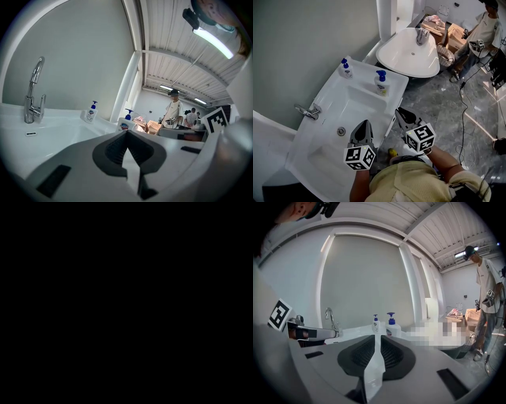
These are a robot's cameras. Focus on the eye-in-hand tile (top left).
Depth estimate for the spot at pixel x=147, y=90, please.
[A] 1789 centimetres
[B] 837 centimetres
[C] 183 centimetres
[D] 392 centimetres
D
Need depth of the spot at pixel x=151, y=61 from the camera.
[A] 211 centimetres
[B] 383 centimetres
A
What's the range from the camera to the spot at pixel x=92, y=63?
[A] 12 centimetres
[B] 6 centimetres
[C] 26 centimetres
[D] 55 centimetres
D
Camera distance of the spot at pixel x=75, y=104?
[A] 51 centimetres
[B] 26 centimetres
A
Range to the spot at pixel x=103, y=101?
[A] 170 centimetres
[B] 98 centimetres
B
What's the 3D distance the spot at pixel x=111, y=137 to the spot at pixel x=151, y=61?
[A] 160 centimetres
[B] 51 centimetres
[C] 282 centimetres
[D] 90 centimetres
C
